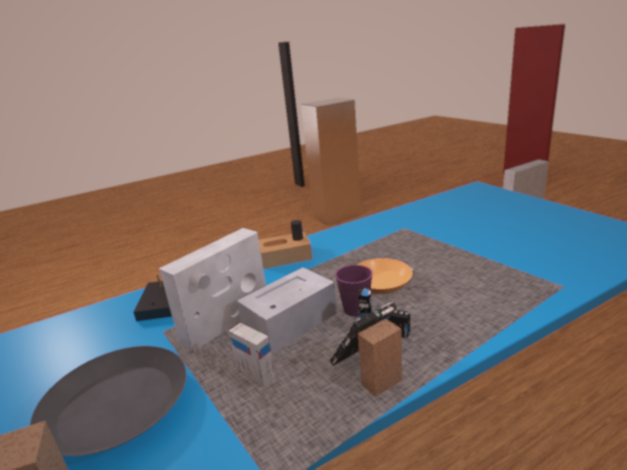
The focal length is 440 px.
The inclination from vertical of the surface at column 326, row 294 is 0 deg.
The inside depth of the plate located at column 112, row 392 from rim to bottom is 0.024 m.
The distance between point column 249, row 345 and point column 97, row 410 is 0.265 m.
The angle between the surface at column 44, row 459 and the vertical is 0 deg.
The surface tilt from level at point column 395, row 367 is 90 deg.
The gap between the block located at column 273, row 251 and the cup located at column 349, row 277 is 0.221 m.
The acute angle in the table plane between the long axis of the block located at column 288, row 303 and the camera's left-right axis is 42 deg.
